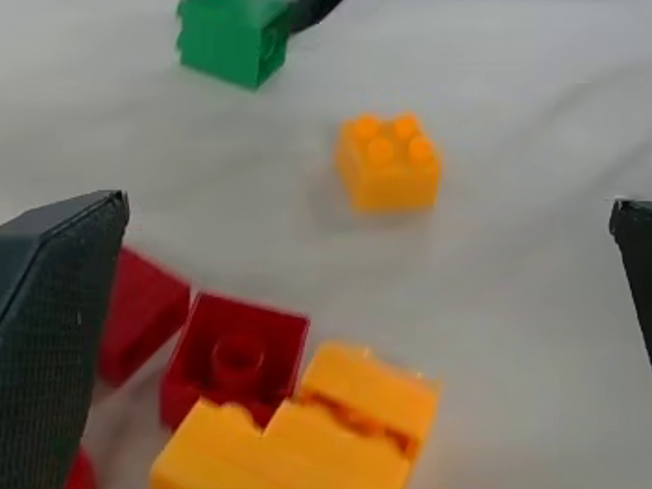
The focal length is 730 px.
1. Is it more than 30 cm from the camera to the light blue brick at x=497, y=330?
I can't spot any light blue brick.
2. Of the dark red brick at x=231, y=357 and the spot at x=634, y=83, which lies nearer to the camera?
Of the dark red brick at x=231, y=357 and the spot at x=634, y=83, the camera is closer to the dark red brick at x=231, y=357.
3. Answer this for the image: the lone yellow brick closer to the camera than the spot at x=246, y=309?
No
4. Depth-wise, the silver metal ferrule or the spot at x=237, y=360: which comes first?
This image doesn't seem to have a silver metal ferrule in it.
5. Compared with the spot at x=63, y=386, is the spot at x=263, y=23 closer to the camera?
No
